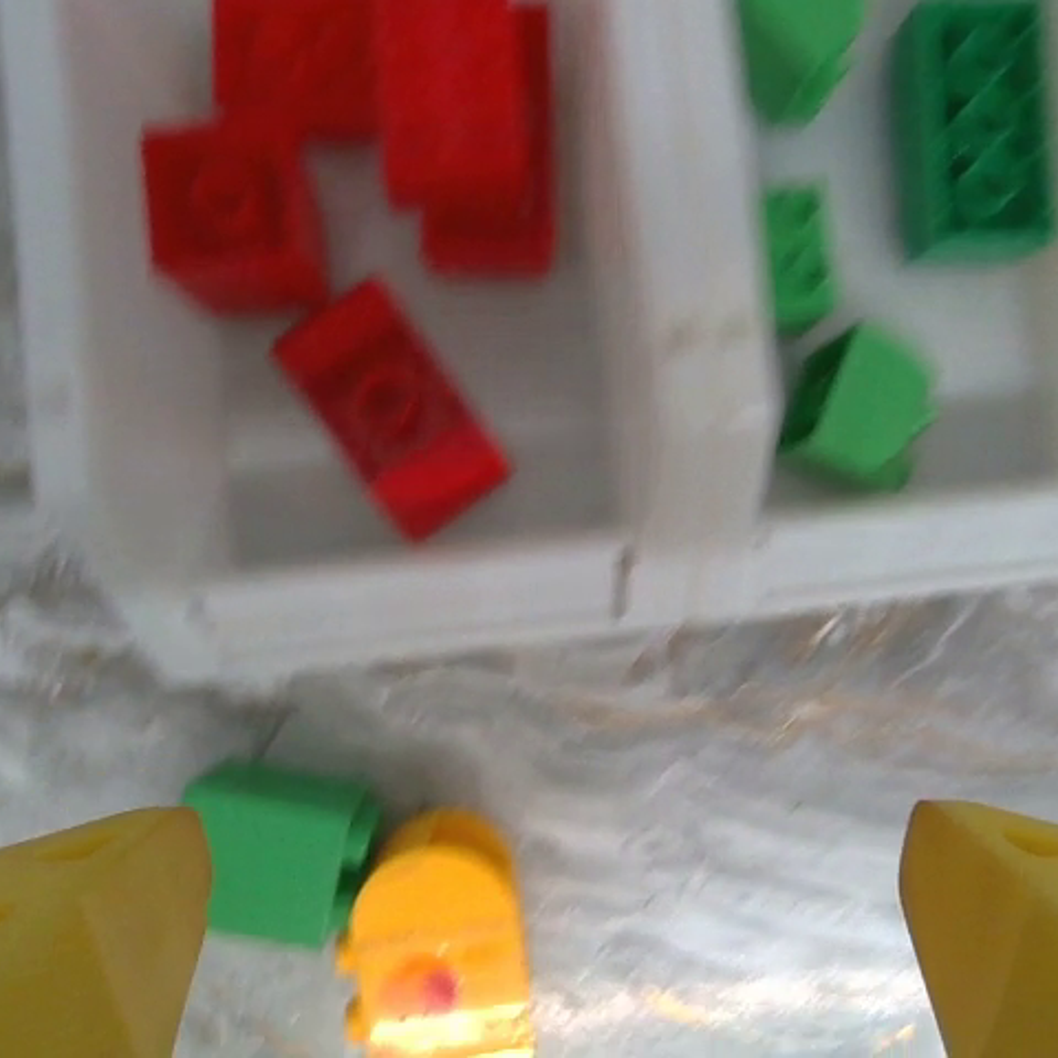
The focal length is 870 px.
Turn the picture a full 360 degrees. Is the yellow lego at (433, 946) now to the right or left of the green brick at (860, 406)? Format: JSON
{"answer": "left"}

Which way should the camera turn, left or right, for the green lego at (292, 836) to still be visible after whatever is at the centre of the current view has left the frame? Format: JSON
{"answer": "left"}

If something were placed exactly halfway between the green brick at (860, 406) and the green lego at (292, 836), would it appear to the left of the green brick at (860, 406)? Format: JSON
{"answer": "yes"}

